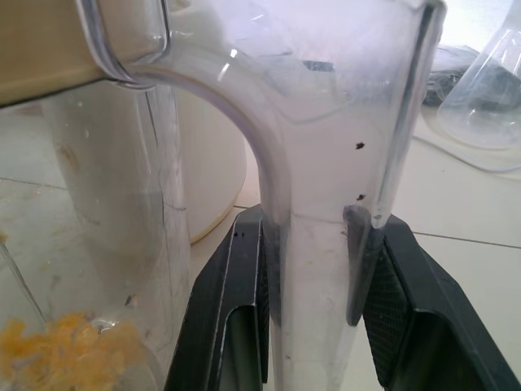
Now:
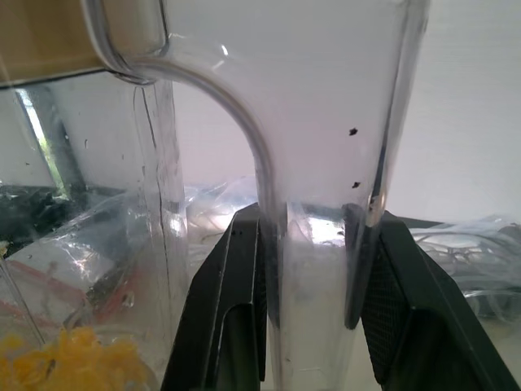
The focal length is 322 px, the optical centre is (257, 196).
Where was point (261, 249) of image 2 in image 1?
on the gripper
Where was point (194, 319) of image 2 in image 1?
on the gripper
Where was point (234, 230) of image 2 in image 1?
on the gripper
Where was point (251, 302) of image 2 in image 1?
on the gripper
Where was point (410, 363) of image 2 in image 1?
on the gripper
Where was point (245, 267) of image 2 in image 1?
on the gripper
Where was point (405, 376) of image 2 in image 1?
on the gripper
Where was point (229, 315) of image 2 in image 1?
on the gripper
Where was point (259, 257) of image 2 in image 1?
on the gripper
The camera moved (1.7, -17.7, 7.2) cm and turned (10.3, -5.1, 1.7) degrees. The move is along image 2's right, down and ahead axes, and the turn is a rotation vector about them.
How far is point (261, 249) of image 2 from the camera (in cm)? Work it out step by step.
Match in image 1: it moves with the camera, so can't triangulate
Estimated depth ≈ 7.3 cm
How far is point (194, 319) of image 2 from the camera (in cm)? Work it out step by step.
Match in image 1: it moves with the camera, so can't triangulate
Estimated depth ≈ 5.9 cm
